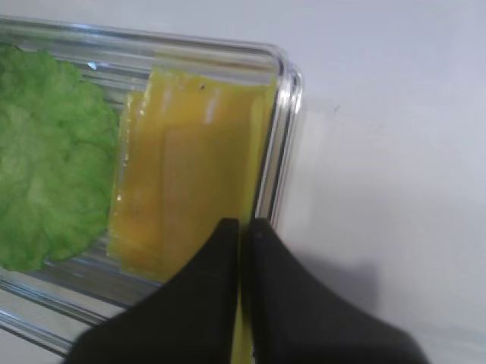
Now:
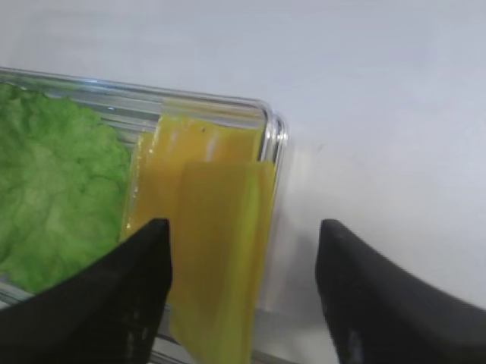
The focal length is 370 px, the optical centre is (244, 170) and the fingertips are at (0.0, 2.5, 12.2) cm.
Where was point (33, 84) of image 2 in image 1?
[5, 34]
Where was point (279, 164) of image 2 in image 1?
[292, 126]
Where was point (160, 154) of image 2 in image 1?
[153, 116]
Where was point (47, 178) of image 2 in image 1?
[26, 144]
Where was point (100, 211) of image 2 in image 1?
[87, 181]
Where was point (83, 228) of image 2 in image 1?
[69, 200]
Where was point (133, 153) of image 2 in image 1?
[122, 115]
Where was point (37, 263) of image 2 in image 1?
[20, 239]
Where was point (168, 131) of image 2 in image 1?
[161, 89]
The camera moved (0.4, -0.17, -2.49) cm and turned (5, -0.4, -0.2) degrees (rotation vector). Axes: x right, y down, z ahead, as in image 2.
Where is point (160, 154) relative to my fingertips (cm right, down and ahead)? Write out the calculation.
In image 1: (153, 116)
Lens distortion: small
Corrected for the turn = (153, 116) rotated by (-5, 0.4, 0.2) degrees = (157, 148)
Disparity in y = 148 - 154 = -6 px, too small to triangulate
Estimated depth ≈ 20.0 cm
Right of the camera = (x - centre x) * depth / focal length = (160 - 244) * 20.0 / 370 = -4.5 cm
Down from the camera = (y - centre y) * depth / focal length = (154 - 170) * 20.0 / 370 = -0.9 cm
Offset = (right, down, depth) - fingertips = (-4.5, -0.9, 20.0) - (0.0, 2.5, 12.2) = (-4.5, -3.4, 7.8) cm
Would the fingertips close on that exact spot? no
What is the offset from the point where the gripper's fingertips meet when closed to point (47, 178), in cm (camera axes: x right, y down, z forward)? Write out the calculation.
In image 1: (26, 144)
Lens distortion: small
Corrected for the turn = (26, 144) rotated by (-5, 0.4, 0.2) degrees = (30, 176)
Disparity in x = 30 - 47 = -17 px
Pixels from centre = 30 - 244 = -214 px
Depth = (focal length * move right - pixels from centre * move ahead) / disparity = (370 * 0.4 - (-214) * (-2.49)) / (-17) = (148 - 532.86) / (-17) = -384.86 / (-17) = 22.6 cm
Right of the camera = (x - centre x) * depth / focal length = (47 - 244) * 22.6 / 370 = -12.0 cm
Down from the camera = (y - centre y) * depth / focal length = (178 - 170) * 22.6 / 370 = 0.5 cm
Offset = (right, down, depth) - fingertips = (-12.0, 0.5, 22.6) - (0.0, 2.5, 12.2) = (-12.0, -2.0, 10.4) cm
Would the fingertips close on that exact spot? no
